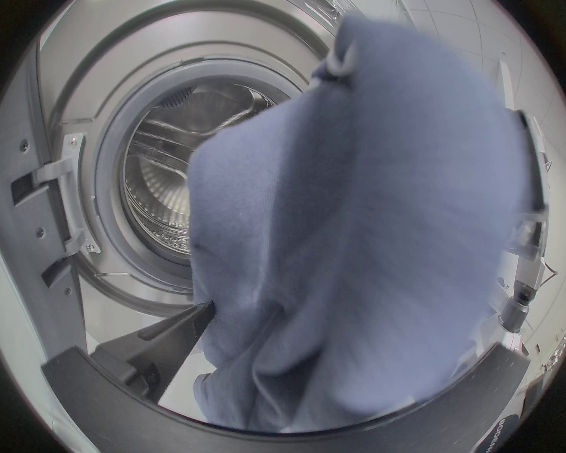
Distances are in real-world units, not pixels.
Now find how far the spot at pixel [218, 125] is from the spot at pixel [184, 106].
approx 104 millimeters
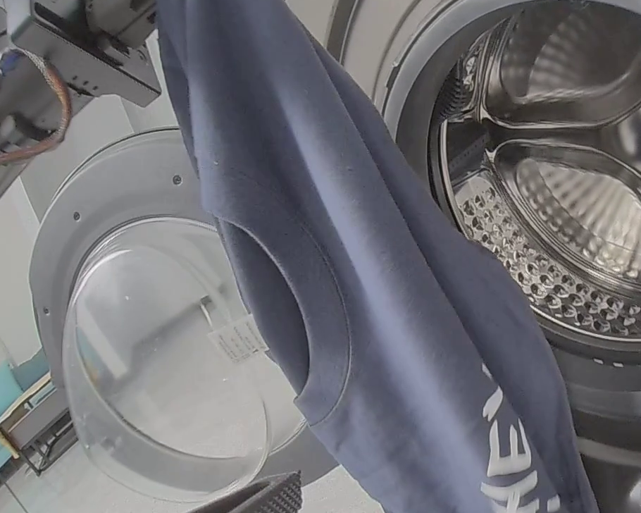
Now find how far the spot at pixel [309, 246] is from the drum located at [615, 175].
approx 428 millimeters
